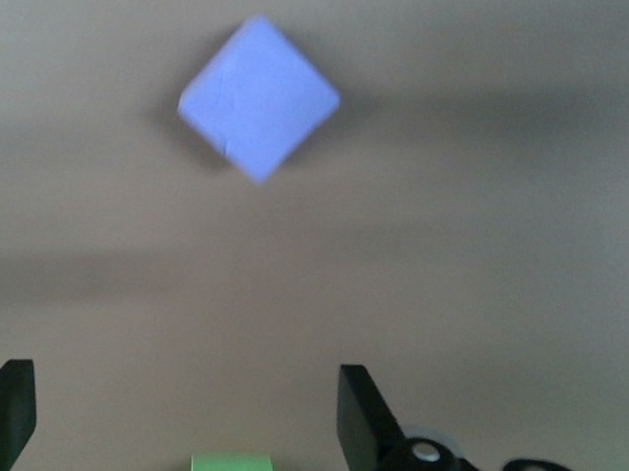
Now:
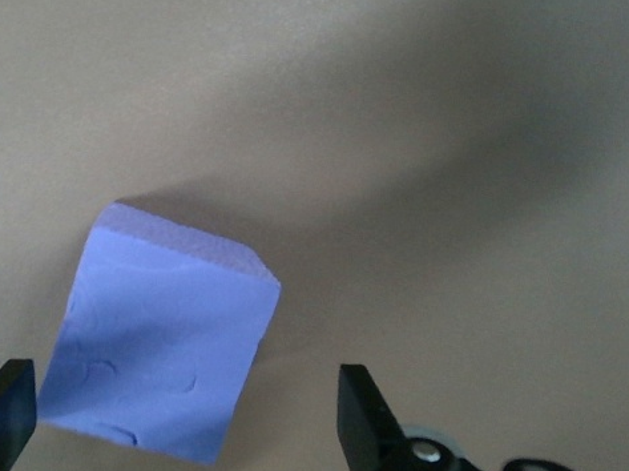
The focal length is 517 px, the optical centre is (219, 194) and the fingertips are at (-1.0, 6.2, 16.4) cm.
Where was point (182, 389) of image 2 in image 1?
[265, 125]
